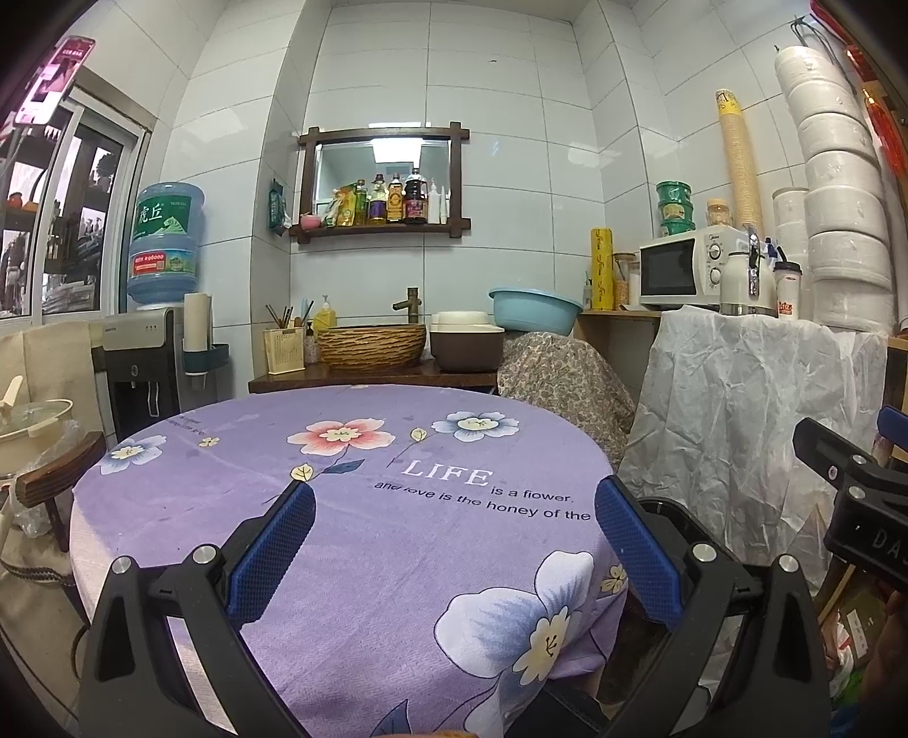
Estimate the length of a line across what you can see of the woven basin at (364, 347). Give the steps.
True size ≈ 13.4 cm
Edges: (371, 325), (373, 369)
Apparent size = √((373 - 371)² + (369 - 325)²) = 44 px
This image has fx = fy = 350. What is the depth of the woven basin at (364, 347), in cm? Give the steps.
Depth = focal length × true size / apparent size = 350 × 13.4 / 44 = 106.6 cm
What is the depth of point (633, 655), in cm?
33.7
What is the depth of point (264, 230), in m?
1.025
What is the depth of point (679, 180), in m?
1.112
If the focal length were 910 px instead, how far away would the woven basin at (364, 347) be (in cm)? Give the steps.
Depth = focal length × true size / apparent size = 910 × 13.4 / 44 = 277.1 cm
